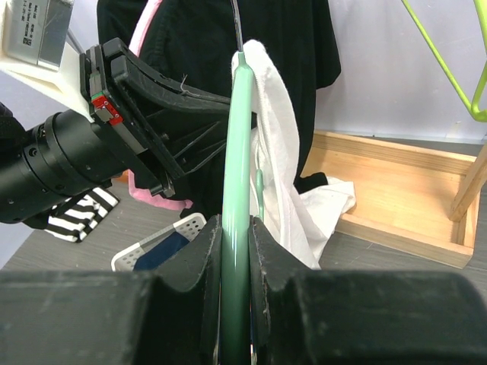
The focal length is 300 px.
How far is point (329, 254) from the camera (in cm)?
60.2
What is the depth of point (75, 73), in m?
0.17
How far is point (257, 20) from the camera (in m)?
0.45
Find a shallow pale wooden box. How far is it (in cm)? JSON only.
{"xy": [406, 184], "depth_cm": 65.9}
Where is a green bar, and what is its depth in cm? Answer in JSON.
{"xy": [236, 271], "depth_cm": 11.4}
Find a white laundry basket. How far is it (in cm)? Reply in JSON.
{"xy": [188, 227], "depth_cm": 64.0}
